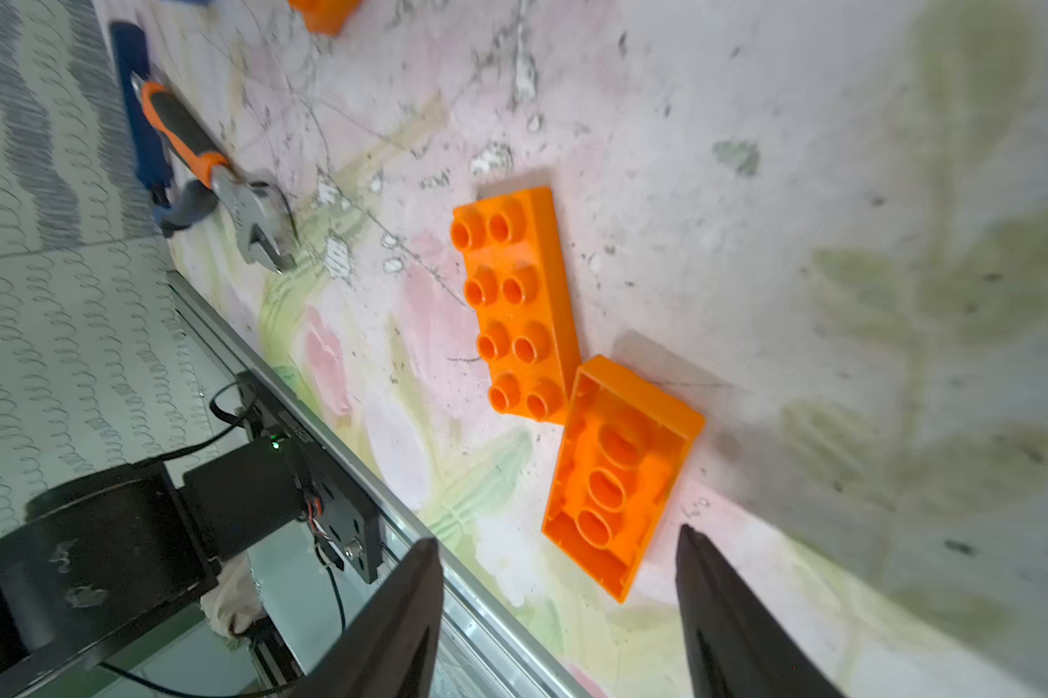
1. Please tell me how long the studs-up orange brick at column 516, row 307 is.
6.0 cm.
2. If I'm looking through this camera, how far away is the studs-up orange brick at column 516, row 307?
12.0 cm.
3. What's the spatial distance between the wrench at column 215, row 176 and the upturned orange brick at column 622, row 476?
28.0 cm.
